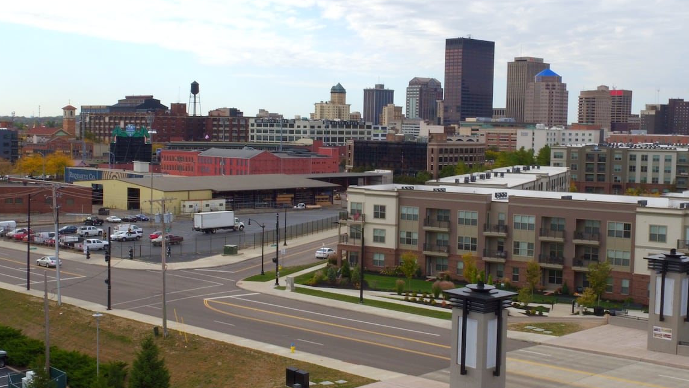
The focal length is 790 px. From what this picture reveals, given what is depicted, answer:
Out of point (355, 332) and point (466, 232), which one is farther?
point (466, 232)

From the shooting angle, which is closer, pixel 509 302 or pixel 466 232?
pixel 509 302

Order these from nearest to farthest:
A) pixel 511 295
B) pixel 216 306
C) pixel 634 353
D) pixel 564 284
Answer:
1. pixel 511 295
2. pixel 634 353
3. pixel 216 306
4. pixel 564 284

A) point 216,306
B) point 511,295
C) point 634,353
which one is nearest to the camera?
point 511,295

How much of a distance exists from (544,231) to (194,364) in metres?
32.0

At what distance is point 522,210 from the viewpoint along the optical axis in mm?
61579

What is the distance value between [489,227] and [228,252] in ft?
81.0

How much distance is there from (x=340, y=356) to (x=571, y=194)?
38158mm

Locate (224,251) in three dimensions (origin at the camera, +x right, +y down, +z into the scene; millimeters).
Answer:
(-11154, 5356, 73324)

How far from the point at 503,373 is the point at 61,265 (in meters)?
47.2

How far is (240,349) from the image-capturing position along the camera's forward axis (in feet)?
130

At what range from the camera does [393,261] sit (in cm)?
6627

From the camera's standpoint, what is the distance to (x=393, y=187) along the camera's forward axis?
69179mm

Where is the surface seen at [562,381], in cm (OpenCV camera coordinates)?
(870, 751, 3222)

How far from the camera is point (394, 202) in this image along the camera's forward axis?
66.5 metres

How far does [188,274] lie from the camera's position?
62.7 meters

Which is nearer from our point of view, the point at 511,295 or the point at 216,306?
the point at 511,295

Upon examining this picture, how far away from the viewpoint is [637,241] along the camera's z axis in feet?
188

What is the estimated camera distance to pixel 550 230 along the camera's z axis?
60.8 metres

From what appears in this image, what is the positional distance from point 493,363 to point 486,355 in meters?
0.47

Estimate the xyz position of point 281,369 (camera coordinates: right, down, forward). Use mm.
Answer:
(-2879, 7970, 35906)

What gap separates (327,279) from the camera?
6086 cm

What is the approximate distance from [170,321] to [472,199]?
1098 inches
